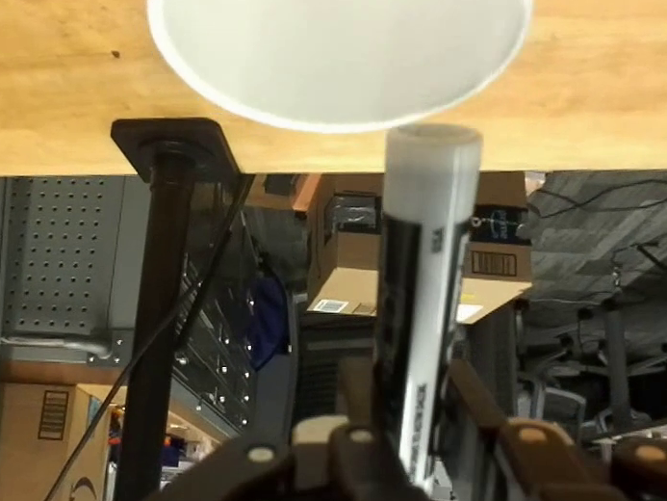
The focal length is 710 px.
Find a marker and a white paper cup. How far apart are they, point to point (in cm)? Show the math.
Marker: at (425, 210), depth ≈ 12.8 cm
White paper cup: at (339, 46), depth ≈ 20.6 cm
Difference across the image ≈ 5.9 cm
Depth difference = 20.6 − 12.8 = 7.8 cm
Total distance = √(difference across the image² + depth difference²) = √(5.9² + 7.8²) = 9.8 cm
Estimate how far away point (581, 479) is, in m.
0.113
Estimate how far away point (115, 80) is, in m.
0.433
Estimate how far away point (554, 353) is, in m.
4.410
